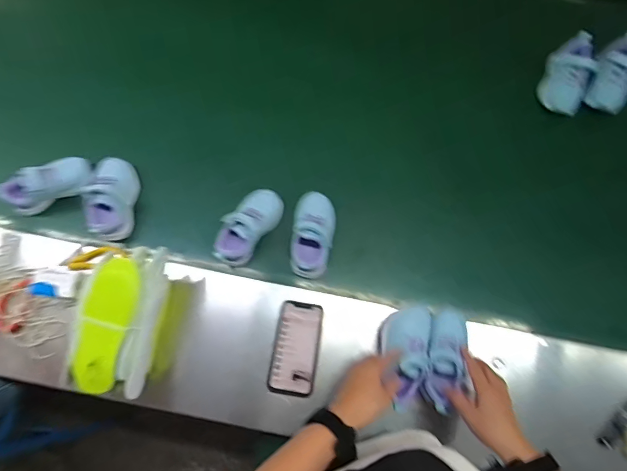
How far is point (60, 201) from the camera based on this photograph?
762mm

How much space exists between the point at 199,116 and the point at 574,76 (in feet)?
2.49

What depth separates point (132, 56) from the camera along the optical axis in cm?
77.0

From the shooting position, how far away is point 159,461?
126.4 cm

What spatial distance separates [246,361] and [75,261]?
0.85 m

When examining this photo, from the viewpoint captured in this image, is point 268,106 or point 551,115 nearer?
point 268,106

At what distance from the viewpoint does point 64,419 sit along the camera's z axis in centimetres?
117.6

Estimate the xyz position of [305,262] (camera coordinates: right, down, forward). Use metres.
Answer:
(-0.014, 0.049, 0.708)

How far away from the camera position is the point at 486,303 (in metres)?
0.88

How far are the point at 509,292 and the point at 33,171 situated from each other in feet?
3.16

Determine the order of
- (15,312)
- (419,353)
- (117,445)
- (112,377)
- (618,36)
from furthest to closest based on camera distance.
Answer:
(117,445), (618,36), (15,312), (419,353), (112,377)

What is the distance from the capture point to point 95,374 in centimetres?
53.3

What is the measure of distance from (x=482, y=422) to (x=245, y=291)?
1.06 metres

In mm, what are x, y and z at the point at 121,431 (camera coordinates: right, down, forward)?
(-612, 623, 1240)

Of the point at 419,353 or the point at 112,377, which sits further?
the point at 419,353

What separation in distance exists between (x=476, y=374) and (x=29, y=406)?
1.23 m

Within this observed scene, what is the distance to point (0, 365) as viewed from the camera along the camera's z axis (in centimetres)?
70.2

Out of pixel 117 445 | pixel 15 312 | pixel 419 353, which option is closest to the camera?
pixel 419 353

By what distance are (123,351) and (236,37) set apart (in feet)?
1.80

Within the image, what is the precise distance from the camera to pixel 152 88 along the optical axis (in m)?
0.78

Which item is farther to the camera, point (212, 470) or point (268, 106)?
point (212, 470)

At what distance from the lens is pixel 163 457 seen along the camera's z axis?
1266mm

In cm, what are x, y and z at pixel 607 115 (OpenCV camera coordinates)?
(61.8, -25.2, 81.9)
